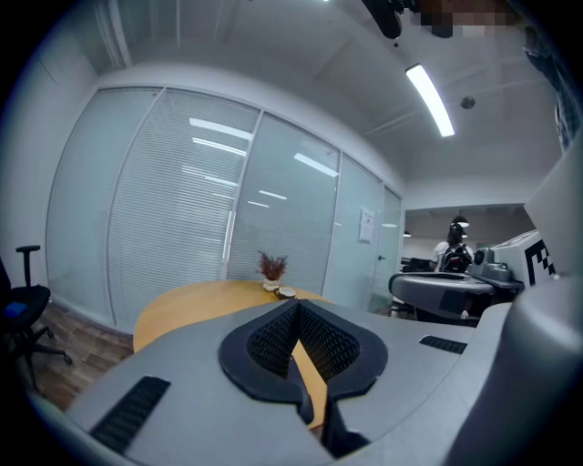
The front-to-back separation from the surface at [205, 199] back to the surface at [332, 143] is fifty-five centimetres.
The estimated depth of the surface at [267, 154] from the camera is one hundred sixteen centimetres.
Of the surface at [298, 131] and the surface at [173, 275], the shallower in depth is the surface at [173, 275].
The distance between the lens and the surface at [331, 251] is one hundred fifty-three centimetres.
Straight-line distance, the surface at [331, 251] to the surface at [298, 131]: one hundred forty centimetres.
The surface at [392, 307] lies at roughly two hundred eighteen centimetres from the camera.
